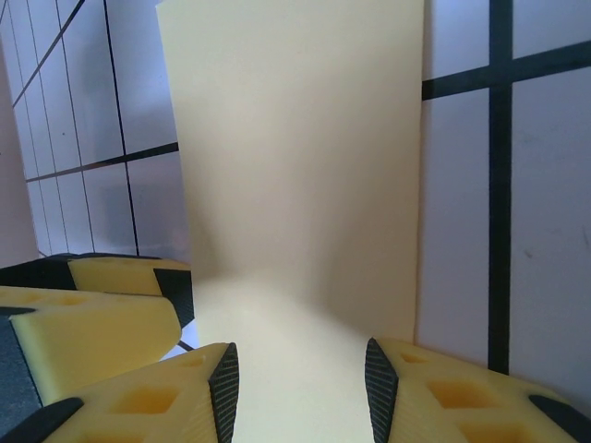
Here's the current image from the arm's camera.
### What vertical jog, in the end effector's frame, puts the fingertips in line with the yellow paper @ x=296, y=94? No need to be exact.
Up by 6 cm

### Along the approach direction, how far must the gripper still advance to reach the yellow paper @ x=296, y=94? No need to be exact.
About 4 cm

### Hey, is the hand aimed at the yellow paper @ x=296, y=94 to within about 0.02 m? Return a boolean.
False

